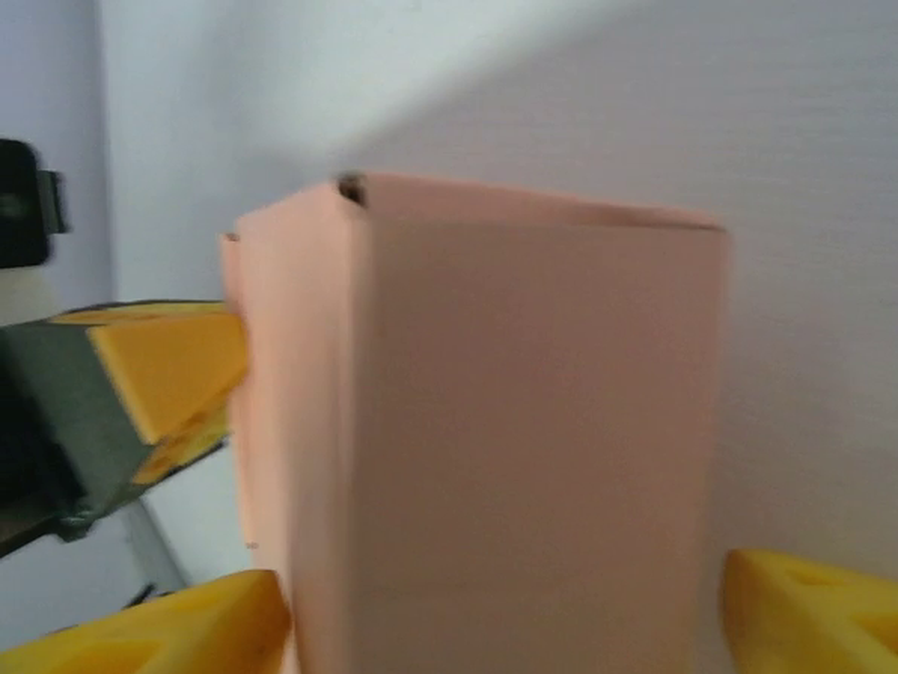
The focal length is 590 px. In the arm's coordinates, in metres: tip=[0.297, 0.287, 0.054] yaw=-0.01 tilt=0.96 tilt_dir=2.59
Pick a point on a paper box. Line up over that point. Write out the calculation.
Paper box: pixel (528, 377)
Where the gripper would land: (491, 584)
Offset right in the image ≈ 0.026 m
Offset up in the image ≈ 0.034 m
Image right, in the arm's axes = (cos(yaw), sin(yaw)) = (cos(-0.01), sin(-0.01)) = (1.000, -0.010)
Image up, in the arm's axes = (-sin(yaw), cos(yaw)) = (0.010, 1.000)
Move = offset right * image right + offset up * image up = 0.026 * (1.000, -0.010) + 0.034 * (0.010, 1.000) = (0.026, 0.034) m
New position = tip + move = (0.297, 0.287) + (0.026, 0.034) = (0.323, 0.321) m
Distance to move = sqrt(0.026^2 + 0.034^2) = 0.043 m
Lined up to begin with (within 0.02 m)? 0.043 >= 0.02, so no
